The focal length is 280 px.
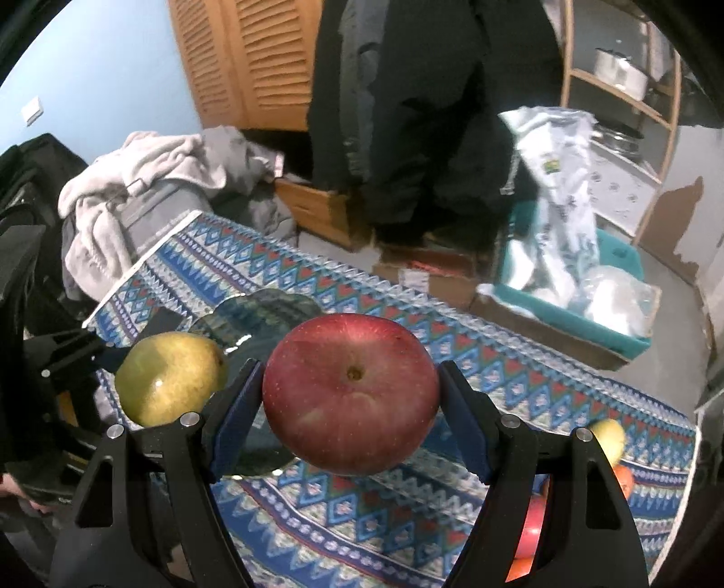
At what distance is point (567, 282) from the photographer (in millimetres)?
387

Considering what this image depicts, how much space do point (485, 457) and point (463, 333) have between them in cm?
27.2

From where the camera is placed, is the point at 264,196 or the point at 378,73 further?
the point at 264,196

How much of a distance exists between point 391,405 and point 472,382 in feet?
0.815

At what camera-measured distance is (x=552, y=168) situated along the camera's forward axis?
312 mm

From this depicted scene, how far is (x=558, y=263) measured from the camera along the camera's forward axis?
0.394 m

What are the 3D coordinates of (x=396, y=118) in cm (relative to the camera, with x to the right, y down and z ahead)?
(7.5, -28.2, 38.4)

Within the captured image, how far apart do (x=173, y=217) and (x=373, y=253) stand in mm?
639

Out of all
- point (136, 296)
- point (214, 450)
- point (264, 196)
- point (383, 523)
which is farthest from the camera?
point (264, 196)

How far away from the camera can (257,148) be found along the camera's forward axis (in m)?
0.863

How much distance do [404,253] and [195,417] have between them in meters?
0.740

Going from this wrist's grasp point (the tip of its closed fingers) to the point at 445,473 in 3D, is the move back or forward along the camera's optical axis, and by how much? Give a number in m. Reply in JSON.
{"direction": "forward", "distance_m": 0.104}

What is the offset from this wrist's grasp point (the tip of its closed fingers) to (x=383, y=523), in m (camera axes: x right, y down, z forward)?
(0.031, 0.188, 0.071)

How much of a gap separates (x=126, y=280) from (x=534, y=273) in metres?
0.811

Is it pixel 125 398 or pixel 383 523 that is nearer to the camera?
pixel 125 398

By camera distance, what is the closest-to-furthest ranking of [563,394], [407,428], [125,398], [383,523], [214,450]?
[214,450], [407,428], [125,398], [383,523], [563,394]

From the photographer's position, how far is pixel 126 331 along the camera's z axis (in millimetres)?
391

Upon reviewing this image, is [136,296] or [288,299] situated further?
[136,296]

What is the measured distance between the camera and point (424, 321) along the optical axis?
0.325m

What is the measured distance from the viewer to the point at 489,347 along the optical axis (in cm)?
30.0

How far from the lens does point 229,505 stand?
0.219m

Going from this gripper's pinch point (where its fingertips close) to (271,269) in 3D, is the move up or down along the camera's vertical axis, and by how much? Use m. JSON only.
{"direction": "up", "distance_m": 0.073}

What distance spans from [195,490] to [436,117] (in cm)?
50.4

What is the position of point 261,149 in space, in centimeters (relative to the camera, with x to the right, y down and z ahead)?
(-31.8, -51.1, 87.1)

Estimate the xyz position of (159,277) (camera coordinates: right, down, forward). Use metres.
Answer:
(-0.376, -0.031, 0.458)

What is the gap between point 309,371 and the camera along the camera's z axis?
0.291 ft

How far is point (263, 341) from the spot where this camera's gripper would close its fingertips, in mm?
250
